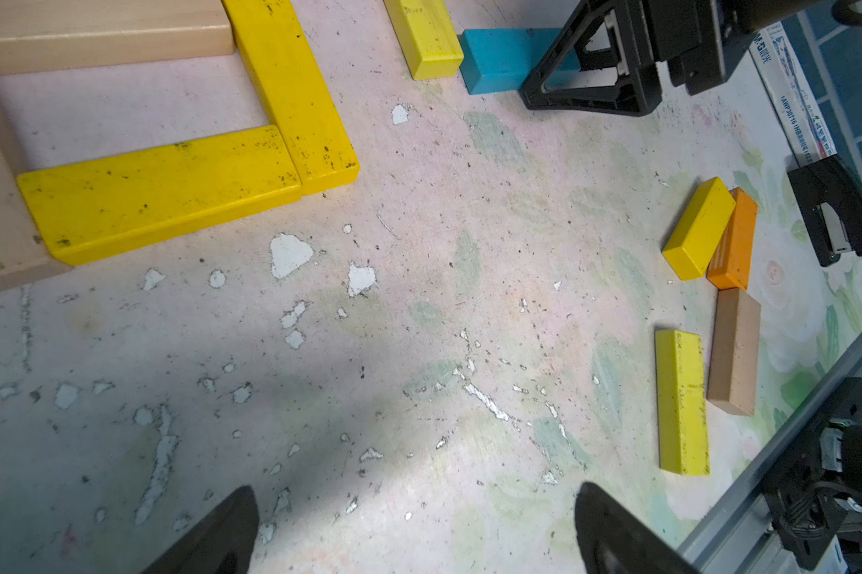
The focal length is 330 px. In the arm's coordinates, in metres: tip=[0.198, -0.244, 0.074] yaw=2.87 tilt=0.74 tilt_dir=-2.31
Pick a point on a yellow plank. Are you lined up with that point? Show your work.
Yellow plank: at (108, 205)
Going straight down, the gripper lands at: (365, 443)
Offset right in the picture ≈ -0.100 m
Offset up in the picture ≈ 0.087 m
Picture right, in the arm's axes = (cos(yaw), sin(yaw)) = (cos(2.87), sin(2.87)) = (-0.963, 0.268)
Picture up, in the arm's axes = (-sin(yaw), cos(yaw)) = (-0.268, -0.963)
Move = offset right · picture right + offset up · picture up = -0.100 · (-0.963, 0.268) + 0.087 · (-0.268, -0.963) = (0.073, -0.111) m
New position = tip + move = (0.198, -0.244) + (0.073, -0.111) = (0.271, -0.355) m
Distance to move = √(0.073² + (-0.111)²) = 0.133 m
Lined up (within 0.02 m)? 0.133 ≥ 0.02, so no
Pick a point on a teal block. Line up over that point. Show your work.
Teal block: at (502, 52)
Going straight down, the gripper lands at: (365, 443)
Offset right in the picture ≈ 0.075 m
Offset up in the picture ≈ 0.209 m
Picture right, in the arm's axes = (cos(yaw), sin(yaw)) = (cos(2.87), sin(2.87)) = (-0.963, 0.268)
Picture up, in the arm's axes = (-sin(yaw), cos(yaw)) = (-0.268, -0.963)
Move = offset right · picture right + offset up · picture up = 0.075 · (-0.963, 0.268) + 0.209 · (-0.268, -0.963) = (-0.128, -0.181) m
New position = tip + move = (0.198, -0.244) + (-0.128, -0.181) = (0.070, -0.425) m
Distance to move = √((-0.128)² + (-0.181)²) = 0.222 m
Already lined up (within 0.02 m)? 0.222 ≥ 0.02, so no
